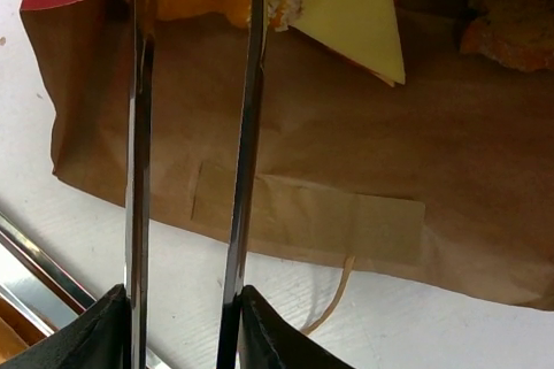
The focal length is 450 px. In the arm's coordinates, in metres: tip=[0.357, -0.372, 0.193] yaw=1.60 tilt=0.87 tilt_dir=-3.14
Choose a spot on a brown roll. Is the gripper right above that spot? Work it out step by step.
Brown roll: at (518, 4)
Spot straight below the gripper: (191, 259)
Error right in the image ≈ 0.205 m
Error up in the image ≈ 0.166 m
Image right, in the arm's axes = (cos(yaw), sin(yaw)) = (cos(1.60), sin(1.60)) = (-0.029, 1.000)
Image up, in the arm's axes = (-sin(yaw), cos(yaw)) = (-1.000, -0.029)
Move = error right * image right + error up * image up = 0.205 * (-0.029, 1.000) + 0.166 * (-1.000, -0.029) = (-0.172, 0.200) m
Goal = tip + move = (0.357, -0.372) + (-0.172, 0.200) = (0.185, -0.172) m
Distance to move = sqrt((-0.172)^2 + 0.200^2) = 0.264 m
Lined up (within 0.02 m)? 0.264 >= 0.02, so no
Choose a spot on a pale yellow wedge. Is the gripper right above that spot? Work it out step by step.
Pale yellow wedge: at (352, 4)
Spot straight below the gripper: (191, 259)
Error right in the image ≈ 0.097 m
Error up in the image ≈ 0.161 m
Image right, in the arm's axes = (cos(yaw), sin(yaw)) = (cos(1.60), sin(1.60)) = (-0.029, 1.000)
Image up, in the arm's axes = (-sin(yaw), cos(yaw)) = (-1.000, -0.029)
Move = error right * image right + error up * image up = 0.097 * (-0.029, 1.000) + 0.161 * (-1.000, -0.029) = (-0.164, 0.092) m
Goal = tip + move = (0.357, -0.372) + (-0.164, 0.092) = (0.193, -0.280) m
Distance to move = sqrt((-0.164)^2 + 0.092^2) = 0.188 m
Lined up (within 0.02 m)? 0.188 >= 0.02, so no
